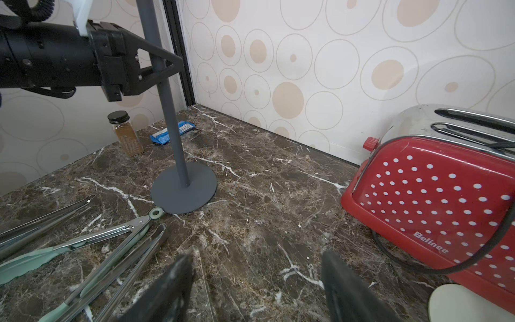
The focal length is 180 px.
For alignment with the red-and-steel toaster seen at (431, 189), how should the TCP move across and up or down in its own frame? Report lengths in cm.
Move 24.3 cm to the right and 5.9 cm down.
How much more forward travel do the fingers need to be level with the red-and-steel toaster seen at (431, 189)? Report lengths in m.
0.147 m forward.
